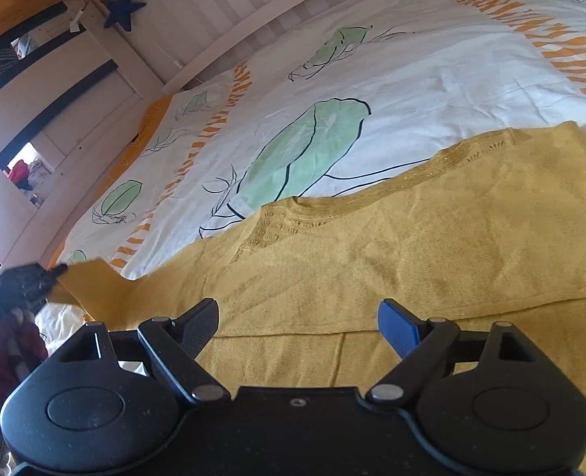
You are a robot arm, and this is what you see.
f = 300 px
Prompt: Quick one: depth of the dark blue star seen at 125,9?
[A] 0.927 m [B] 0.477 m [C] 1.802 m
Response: A

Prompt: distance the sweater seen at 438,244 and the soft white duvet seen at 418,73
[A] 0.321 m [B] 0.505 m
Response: A

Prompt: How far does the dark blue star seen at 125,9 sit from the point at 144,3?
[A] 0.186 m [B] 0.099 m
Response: B

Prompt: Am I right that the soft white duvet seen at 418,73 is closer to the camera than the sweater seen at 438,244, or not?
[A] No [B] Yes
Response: A

